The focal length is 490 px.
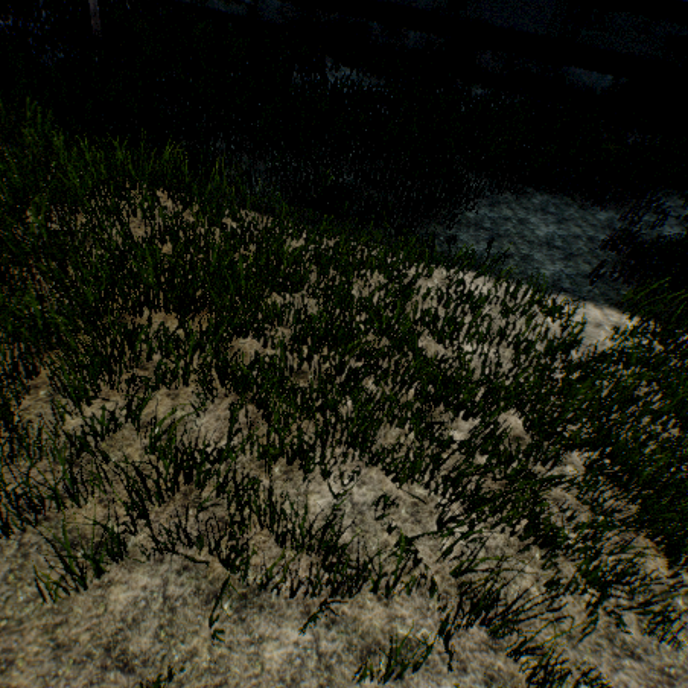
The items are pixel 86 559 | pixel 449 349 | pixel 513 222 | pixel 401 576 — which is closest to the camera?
pixel 86 559

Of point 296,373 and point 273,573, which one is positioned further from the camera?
point 296,373

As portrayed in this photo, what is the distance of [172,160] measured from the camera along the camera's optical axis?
5.70 metres

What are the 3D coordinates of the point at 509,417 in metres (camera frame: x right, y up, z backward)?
(1.48, -0.67, -4.58)

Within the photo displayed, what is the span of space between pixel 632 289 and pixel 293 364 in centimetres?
468

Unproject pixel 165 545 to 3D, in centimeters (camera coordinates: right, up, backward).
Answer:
(-117, -131, -310)

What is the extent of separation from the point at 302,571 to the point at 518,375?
2.76 metres

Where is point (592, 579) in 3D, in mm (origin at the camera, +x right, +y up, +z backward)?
(1703, -1626, -3559)

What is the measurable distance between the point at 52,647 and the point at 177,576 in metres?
0.75

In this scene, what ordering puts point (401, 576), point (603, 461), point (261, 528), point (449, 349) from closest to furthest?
point (401, 576) < point (261, 528) < point (603, 461) < point (449, 349)

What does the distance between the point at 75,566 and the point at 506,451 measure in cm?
327

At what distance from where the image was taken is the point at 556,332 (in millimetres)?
5603

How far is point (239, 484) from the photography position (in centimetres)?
324

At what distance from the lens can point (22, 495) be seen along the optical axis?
119 inches

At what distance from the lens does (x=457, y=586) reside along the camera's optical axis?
11.2 ft

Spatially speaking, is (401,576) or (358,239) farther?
(358,239)

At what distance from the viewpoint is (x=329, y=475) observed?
11.9ft

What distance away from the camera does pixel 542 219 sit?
24.5 feet

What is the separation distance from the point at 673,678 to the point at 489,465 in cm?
163

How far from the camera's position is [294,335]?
4.67 meters

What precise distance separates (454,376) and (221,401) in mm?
2104

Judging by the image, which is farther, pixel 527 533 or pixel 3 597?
pixel 527 533

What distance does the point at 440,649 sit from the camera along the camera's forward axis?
10.2ft
